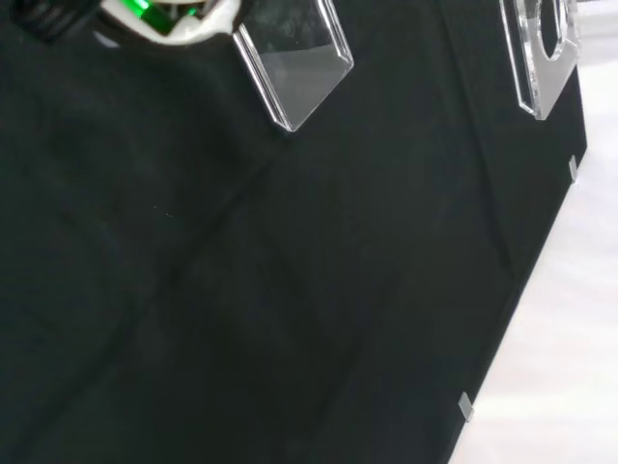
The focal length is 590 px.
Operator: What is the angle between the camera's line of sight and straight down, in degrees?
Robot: 50
